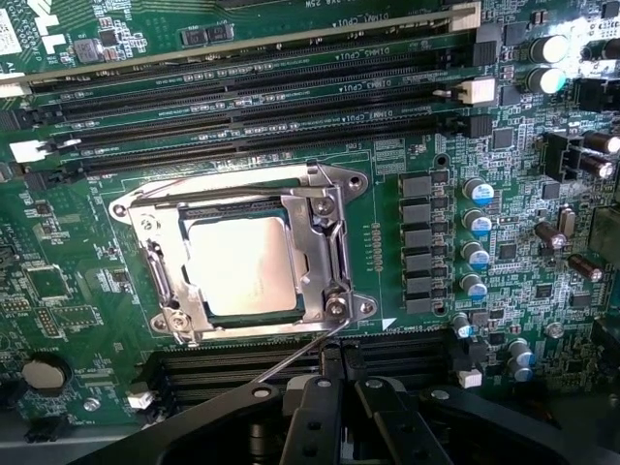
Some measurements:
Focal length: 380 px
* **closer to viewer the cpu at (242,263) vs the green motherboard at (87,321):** The cpu.
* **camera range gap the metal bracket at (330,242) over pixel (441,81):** 2 cm.
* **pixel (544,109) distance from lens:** 13 cm.
